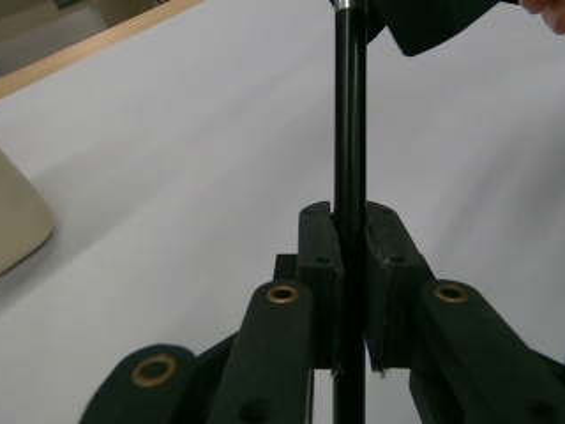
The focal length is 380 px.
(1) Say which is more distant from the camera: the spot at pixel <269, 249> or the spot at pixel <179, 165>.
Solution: spot at pixel <179, 165>
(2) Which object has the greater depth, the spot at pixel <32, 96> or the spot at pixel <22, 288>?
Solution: spot at pixel <32, 96>
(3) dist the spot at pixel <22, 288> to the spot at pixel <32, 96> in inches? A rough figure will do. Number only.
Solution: 8
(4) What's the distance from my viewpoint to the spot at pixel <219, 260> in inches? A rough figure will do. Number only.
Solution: 8
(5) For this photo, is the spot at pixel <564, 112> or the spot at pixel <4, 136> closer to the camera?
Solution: spot at pixel <564, 112>
